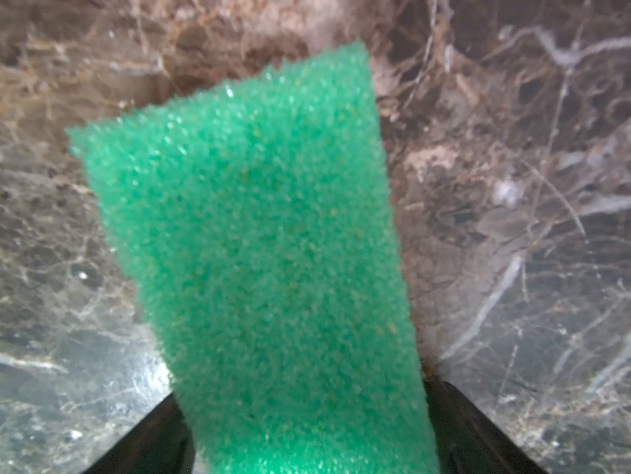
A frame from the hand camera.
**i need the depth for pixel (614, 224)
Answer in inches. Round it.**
3

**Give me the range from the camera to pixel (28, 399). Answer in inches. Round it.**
4

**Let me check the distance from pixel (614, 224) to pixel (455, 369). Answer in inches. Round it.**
3

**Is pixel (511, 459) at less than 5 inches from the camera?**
yes

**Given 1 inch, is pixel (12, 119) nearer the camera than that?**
no

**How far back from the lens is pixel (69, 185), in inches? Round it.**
3

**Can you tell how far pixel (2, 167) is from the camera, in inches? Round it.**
3

